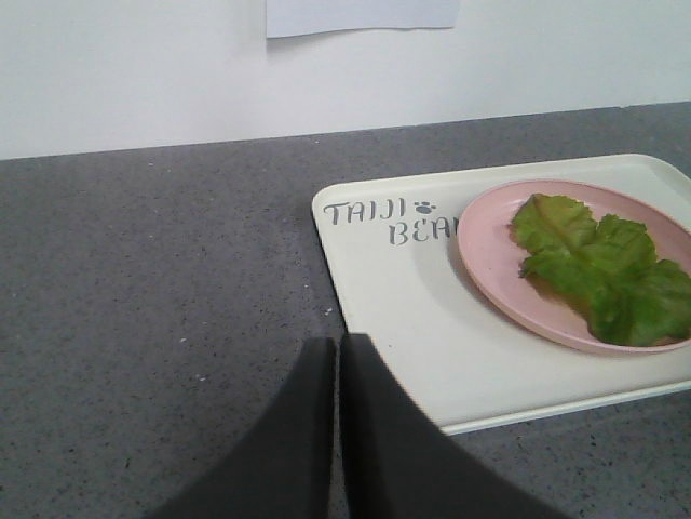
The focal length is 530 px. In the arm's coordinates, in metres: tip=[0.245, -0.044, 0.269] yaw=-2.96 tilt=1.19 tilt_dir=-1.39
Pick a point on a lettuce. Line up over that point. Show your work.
Lettuce: at (598, 269)
Where the gripper would land: below the image
Error right in the image ≈ 0.221 m
Error up in the image ≈ 0.225 m
Image right, in the arm's axes = (cos(yaw), sin(yaw)) = (cos(-2.96), sin(-2.96)) = (-0.984, -0.181)
Image up, in the arm's axes = (-sin(yaw), cos(yaw)) = (0.181, -0.984)
Move = error right × image right + error up × image up = 0.221 × (-0.984, -0.181) + 0.225 × (0.181, -0.984) = (-0.177, -0.261) m
Target = tip + move = (0.245, -0.044) + (-0.177, -0.261) = (0.068, -0.305) m
Distance to move = √((-0.177)² + (-0.261)²) = 0.315 m
Lined up before moving (within 0.02 m)? 0.315 ≥ 0.02, so no
